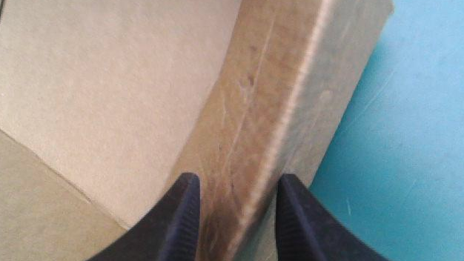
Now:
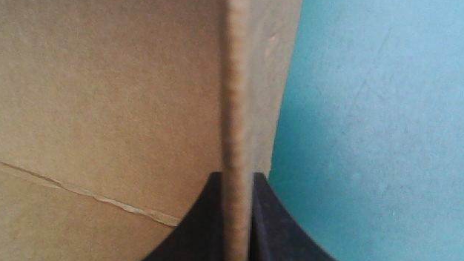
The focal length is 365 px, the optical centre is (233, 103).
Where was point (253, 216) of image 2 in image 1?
on the gripper
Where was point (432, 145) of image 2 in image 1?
hidden
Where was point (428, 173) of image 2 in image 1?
hidden
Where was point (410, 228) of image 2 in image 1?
out of view
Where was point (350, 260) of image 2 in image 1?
out of view
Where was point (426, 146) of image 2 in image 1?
hidden
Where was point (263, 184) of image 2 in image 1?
on the gripper
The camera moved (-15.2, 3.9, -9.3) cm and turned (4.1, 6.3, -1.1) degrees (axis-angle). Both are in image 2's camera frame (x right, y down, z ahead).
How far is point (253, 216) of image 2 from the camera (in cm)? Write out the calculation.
Same point in image 1: it moves with the camera, so can't triangulate
Depth ≈ 9.2 cm
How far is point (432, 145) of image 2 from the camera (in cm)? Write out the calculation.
Same point in image 1: hidden, so can't triangulate
Depth ≈ 30.4 cm
